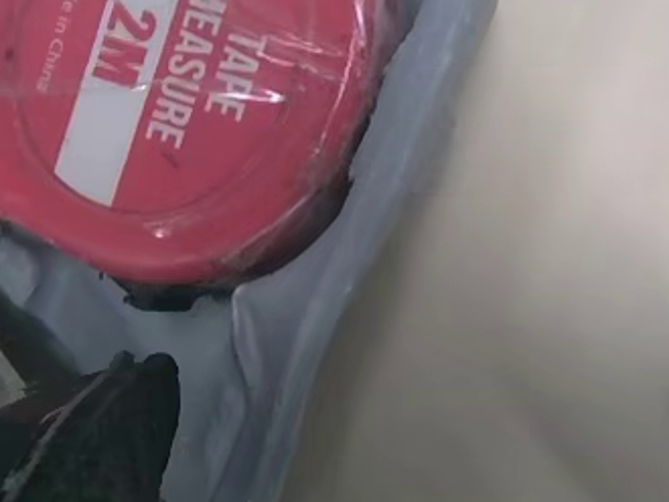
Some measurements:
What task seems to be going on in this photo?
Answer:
A gripper seems to be reaching for, or placing, a wrapped tape measure.
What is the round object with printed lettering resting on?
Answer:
It is resting on a grey-blue surface with a raised edge.
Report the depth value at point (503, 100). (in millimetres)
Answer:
about 101 mm
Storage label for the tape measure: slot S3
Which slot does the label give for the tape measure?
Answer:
Slot S3
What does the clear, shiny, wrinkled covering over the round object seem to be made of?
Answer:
It seems to be made of thin, transparent plastic.
